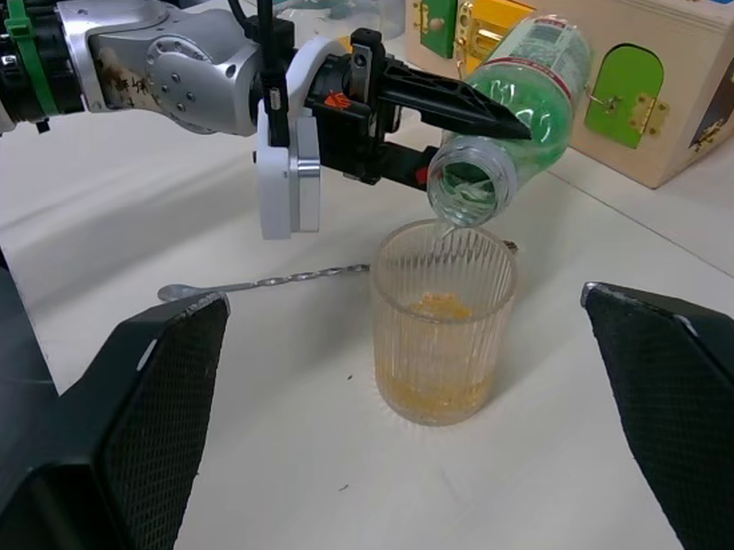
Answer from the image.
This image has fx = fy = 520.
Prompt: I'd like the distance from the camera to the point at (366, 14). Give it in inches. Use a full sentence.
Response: The point at (366, 14) sits 15.9 inches from the camera.

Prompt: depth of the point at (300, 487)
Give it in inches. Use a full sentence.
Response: The point at (300, 487) has a depth from the camera of 10.4 inches.

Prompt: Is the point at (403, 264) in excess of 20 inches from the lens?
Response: No.

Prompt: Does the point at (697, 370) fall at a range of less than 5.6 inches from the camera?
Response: Yes.

